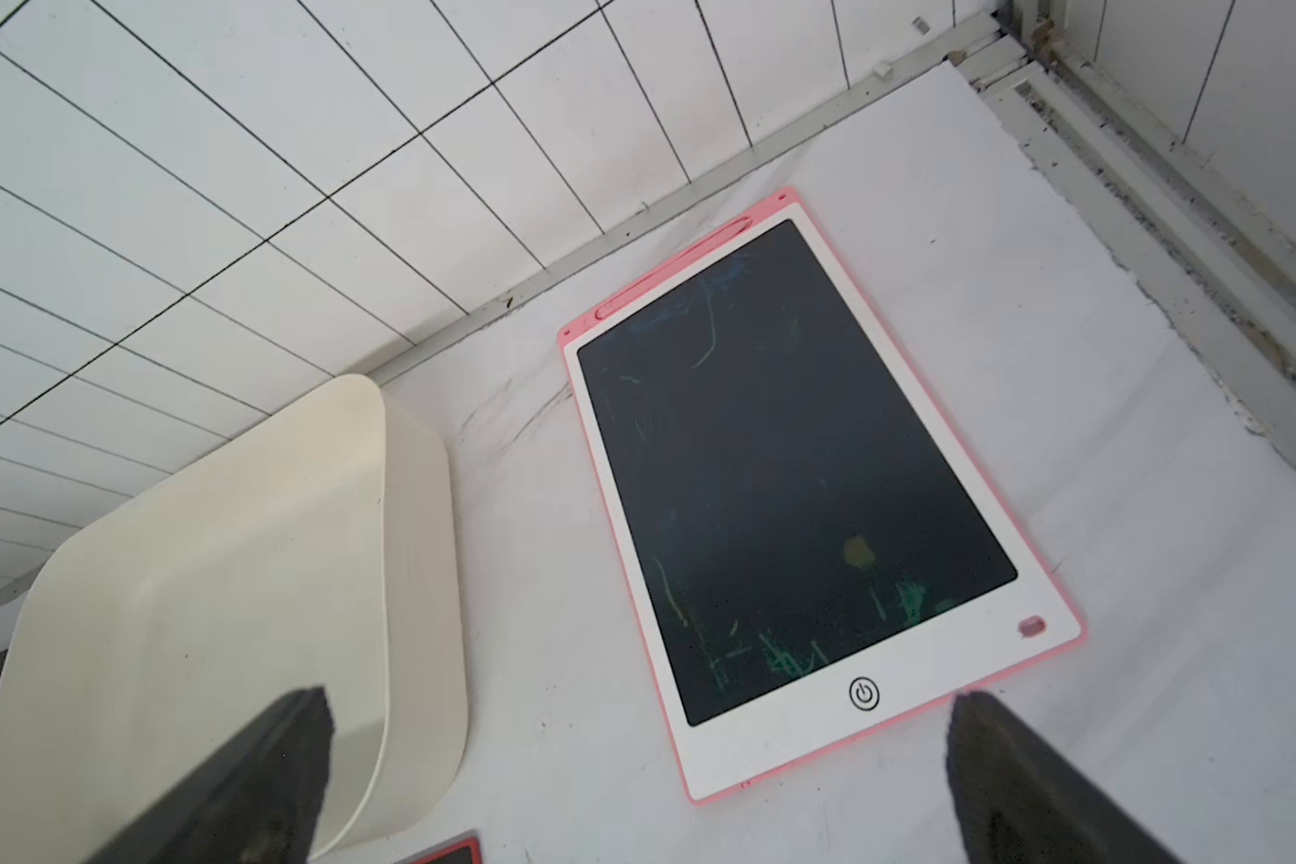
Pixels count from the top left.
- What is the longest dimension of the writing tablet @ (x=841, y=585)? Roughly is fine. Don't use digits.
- Twenty-seven centimetres.
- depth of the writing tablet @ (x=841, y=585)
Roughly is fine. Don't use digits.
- Thirty-one centimetres.
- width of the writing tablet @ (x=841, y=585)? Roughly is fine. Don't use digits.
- Nineteen centimetres.
